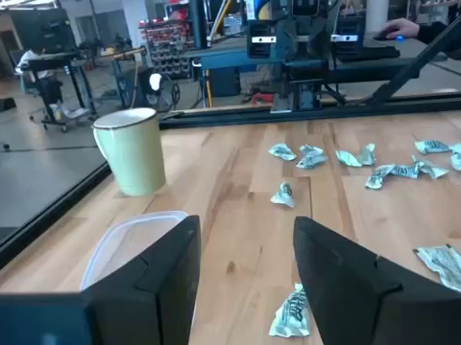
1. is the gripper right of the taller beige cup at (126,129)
yes
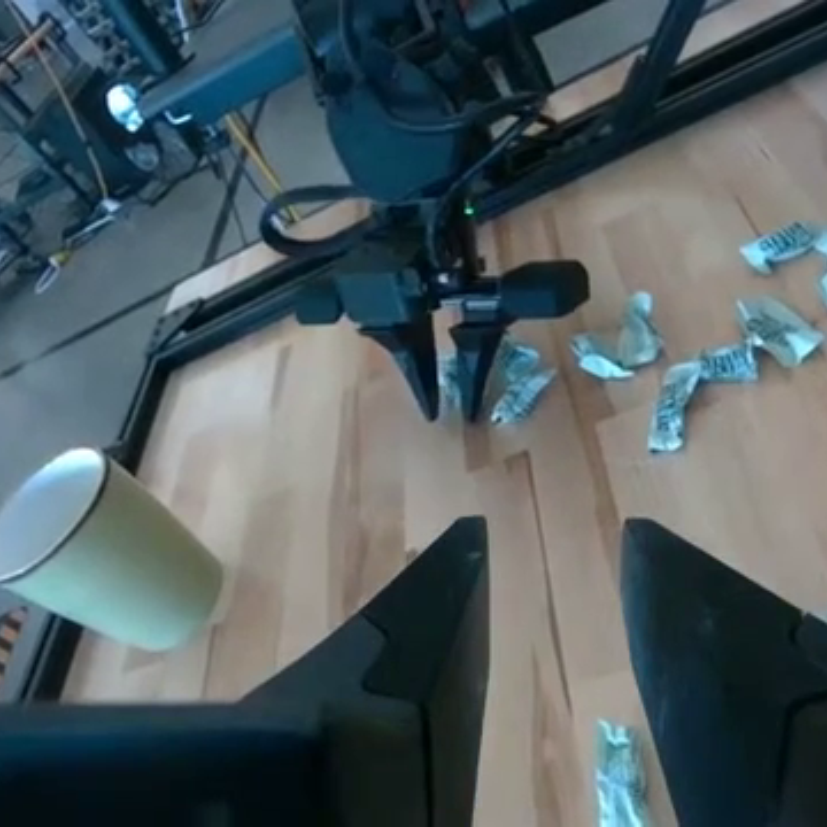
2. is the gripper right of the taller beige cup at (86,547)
yes
